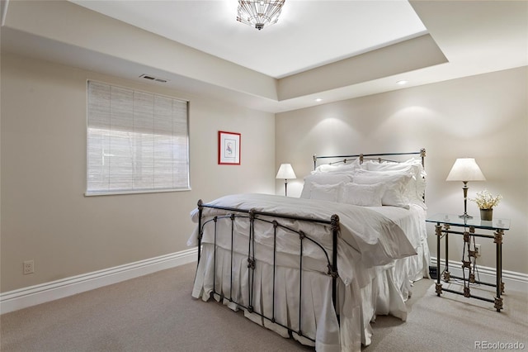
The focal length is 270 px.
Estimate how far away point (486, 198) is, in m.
2.836
